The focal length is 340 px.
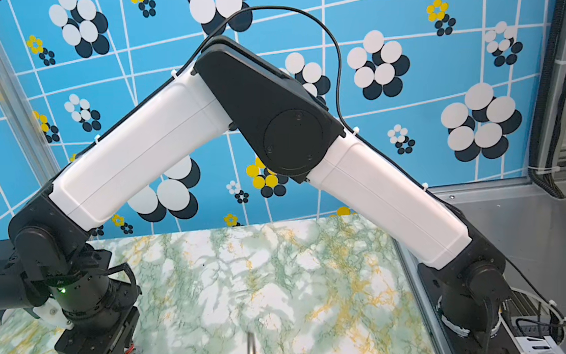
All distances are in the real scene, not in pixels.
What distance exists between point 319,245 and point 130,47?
0.49 metres

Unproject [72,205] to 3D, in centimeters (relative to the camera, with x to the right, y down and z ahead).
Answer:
(-19.1, 2.4, 29.1)

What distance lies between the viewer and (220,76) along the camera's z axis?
0.24 m

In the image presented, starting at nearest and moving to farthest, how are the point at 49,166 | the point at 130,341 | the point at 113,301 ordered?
the point at 113,301, the point at 130,341, the point at 49,166

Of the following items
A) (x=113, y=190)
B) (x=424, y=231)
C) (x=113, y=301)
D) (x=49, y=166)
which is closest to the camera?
(x=113, y=190)

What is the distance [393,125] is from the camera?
689mm

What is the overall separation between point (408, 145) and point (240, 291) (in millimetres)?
417

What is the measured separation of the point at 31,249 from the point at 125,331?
177 mm

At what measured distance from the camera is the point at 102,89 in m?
0.65

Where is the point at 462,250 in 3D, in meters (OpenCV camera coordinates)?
(0.181, 0.072, 0.369)

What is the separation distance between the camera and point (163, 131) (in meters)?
0.27

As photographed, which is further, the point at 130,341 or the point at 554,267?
the point at 554,267

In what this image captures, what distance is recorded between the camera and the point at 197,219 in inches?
31.00

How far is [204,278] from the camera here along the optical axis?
60.2cm

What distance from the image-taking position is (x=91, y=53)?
2.048 ft

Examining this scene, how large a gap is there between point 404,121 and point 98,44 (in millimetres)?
596

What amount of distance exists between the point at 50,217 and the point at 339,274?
1.407 feet

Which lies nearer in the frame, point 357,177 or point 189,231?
point 357,177

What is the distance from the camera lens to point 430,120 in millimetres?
684

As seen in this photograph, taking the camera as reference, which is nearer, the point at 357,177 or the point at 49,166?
the point at 357,177

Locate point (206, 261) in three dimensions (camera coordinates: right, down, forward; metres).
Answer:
(-0.148, 0.152, 0.641)

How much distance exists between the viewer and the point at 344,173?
0.29 meters

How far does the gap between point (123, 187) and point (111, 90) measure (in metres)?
0.45
